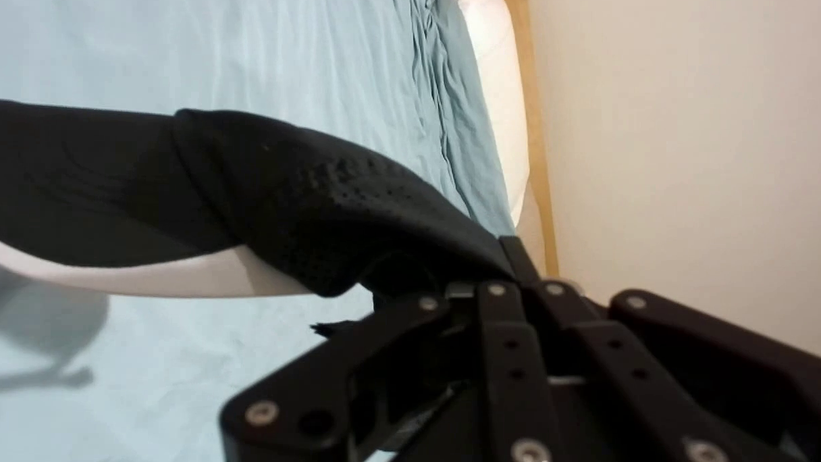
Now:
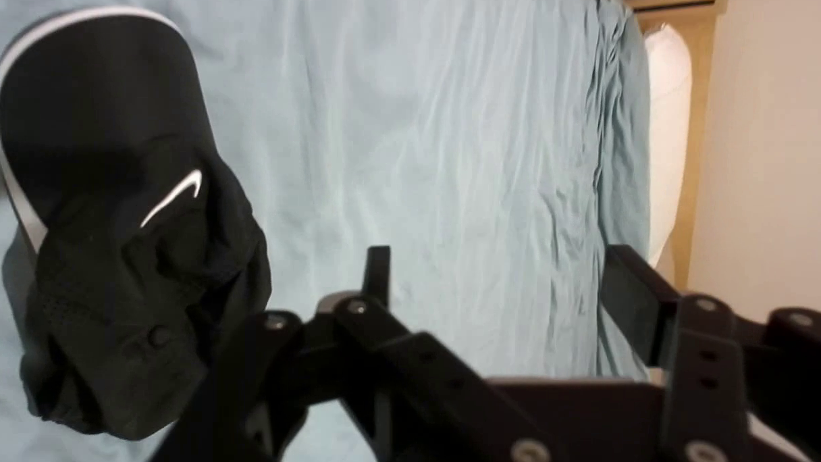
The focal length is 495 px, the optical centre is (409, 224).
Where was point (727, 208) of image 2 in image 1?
[571, 145]
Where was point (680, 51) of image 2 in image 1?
[497, 4]
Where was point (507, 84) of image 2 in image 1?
[309, 78]
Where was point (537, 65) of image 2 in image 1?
[343, 50]
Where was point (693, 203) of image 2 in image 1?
[541, 147]
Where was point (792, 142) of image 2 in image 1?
[611, 73]
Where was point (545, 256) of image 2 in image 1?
hidden
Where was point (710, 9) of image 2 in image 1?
out of view
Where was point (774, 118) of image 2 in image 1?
[592, 53]
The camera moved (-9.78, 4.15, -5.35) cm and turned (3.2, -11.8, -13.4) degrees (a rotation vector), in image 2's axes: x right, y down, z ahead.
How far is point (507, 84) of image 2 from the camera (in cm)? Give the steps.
In image 1: (309, 78)
Lens distortion: small
Without the rotation = (309, 78) rotated by (-3.2, 11.8, 13.4) degrees = (444, 102)
Disparity in x = 444 - 507 = -63 px
Pixels from centre = 444 - 409 = 35 px
Depth = (focal length * move right - pixels from centre * move ahead) / disparity = (495 * (-9.78) - 35 * (-5.35)) / (-63) = (-4841.1 - (-187.25)) / (-63) = -4653.85 / (-63) = 73.9 cm
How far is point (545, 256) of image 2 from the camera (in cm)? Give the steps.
In image 1: hidden, so can't triangulate
Depth ≈ 98.4 cm
